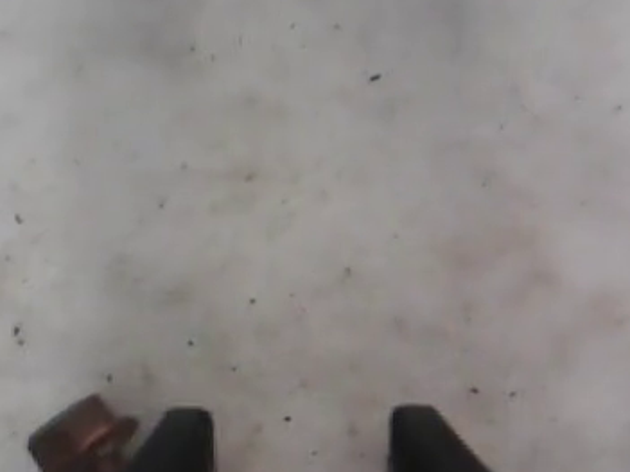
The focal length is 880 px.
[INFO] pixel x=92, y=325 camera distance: 6.5 in
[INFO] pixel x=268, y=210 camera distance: 6.7 in
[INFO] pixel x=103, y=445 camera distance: 6.0 in
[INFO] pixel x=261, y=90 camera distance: 6.7 in
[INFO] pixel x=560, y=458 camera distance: 6.7 in
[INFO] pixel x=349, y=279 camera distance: 6.7 in
